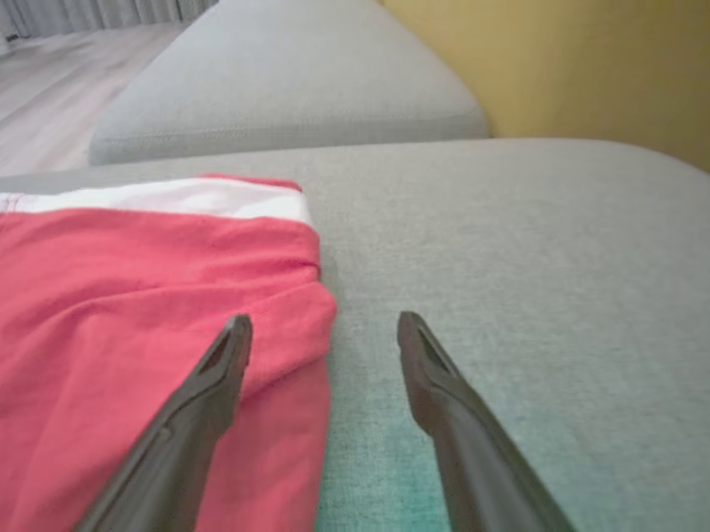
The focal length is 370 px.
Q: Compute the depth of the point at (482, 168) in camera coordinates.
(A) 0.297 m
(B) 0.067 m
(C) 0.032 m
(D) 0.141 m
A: (A) 0.297 m
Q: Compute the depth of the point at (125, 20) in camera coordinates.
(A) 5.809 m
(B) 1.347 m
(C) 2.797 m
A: (C) 2.797 m
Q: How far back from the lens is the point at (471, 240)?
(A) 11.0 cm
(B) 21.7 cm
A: (B) 21.7 cm
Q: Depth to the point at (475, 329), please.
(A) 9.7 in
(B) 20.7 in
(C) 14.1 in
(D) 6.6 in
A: (D) 6.6 in
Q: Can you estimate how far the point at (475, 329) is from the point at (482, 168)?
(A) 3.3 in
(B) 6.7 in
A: (B) 6.7 in
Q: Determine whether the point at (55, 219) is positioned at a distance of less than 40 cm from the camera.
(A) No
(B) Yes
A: (B) Yes
